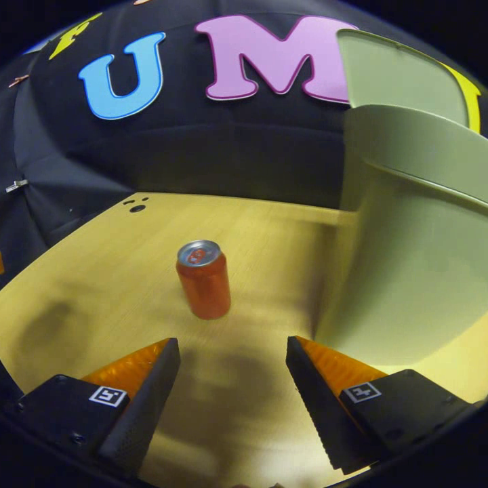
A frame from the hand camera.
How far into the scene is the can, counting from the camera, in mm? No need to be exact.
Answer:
243
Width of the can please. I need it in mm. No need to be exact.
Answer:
58
